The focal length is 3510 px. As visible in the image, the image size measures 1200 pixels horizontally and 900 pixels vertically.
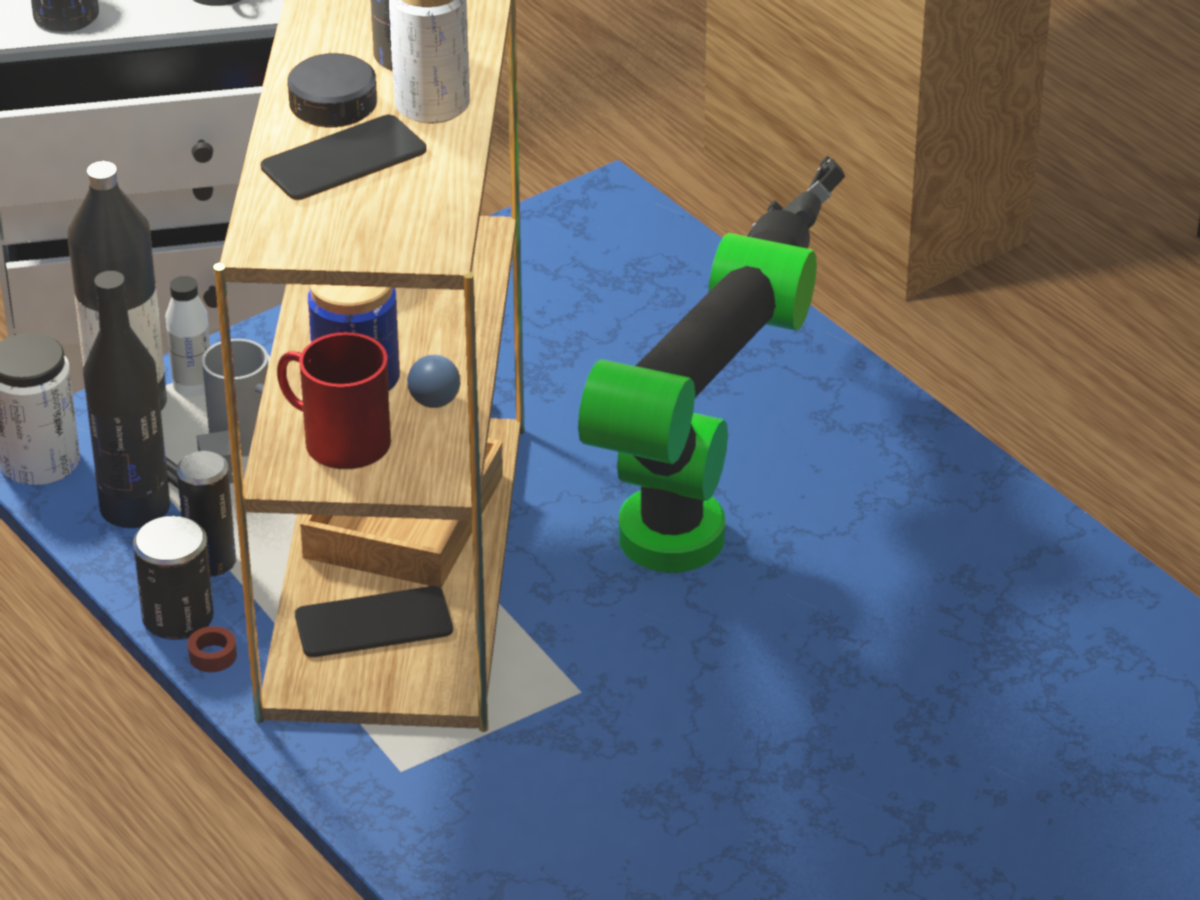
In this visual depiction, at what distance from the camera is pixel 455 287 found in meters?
3.155

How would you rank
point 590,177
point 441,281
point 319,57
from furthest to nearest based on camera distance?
point 590,177
point 319,57
point 441,281

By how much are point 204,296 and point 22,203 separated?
32.2 cm

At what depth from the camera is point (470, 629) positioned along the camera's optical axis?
3.589 m

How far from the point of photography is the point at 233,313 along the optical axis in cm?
473.3

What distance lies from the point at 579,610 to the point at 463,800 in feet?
0.979

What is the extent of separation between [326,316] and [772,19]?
6.731 feet

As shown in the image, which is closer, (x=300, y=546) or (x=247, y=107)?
(x=300, y=546)

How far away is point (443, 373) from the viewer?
133.89 inches

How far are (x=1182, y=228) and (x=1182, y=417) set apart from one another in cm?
47.1

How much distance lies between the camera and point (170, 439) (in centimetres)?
385.6

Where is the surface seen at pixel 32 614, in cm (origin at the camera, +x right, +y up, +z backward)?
(-76.8, -22.3, -475.6)

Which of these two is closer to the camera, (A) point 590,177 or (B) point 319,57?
(B) point 319,57

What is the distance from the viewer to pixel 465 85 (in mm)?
3322

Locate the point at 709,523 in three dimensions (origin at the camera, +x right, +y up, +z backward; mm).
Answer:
(115, -77, -3690)

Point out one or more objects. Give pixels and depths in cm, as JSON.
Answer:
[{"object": "can", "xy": [209, 505], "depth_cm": 361.2}]

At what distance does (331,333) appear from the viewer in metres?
3.384

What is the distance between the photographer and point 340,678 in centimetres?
353.3
